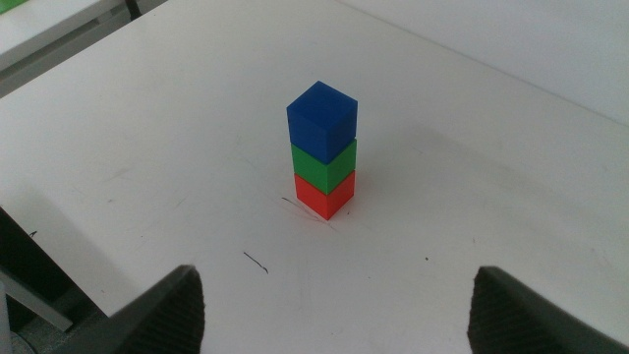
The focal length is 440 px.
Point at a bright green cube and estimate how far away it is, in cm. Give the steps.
Position in the image: (324, 176)
Opposite edges: (294, 170), (355, 166)
Apparent size = √((355 - 294)² + (170 - 166)²) = 61 px
True size ≈ 6.7 cm
Distance = focal length · true size / apparent size = 440 · 6.7 / 61 = 48.3 cm
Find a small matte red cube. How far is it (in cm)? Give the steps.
Position in the image: (326, 205)
Opposite edges: (298, 197), (353, 195)
Apparent size = √((353 - 298)² + (197 - 195)²) = 55 px
True size ≈ 6.6 cm
Distance = focal length · true size / apparent size = 440 · 6.6 / 55 = 52.8 cm
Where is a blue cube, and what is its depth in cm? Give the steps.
Position in the image: (321, 112)
Opposite edges: (292, 102), (352, 139)
Apparent size = √((352 - 292)² + (139 - 102)²) = 70 px
True size ≈ 6.9 cm
Distance = focal length · true size / apparent size = 440 · 6.9 / 70 = 43.4 cm
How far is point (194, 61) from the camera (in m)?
0.721
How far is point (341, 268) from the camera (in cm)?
48.7
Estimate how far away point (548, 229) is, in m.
0.505
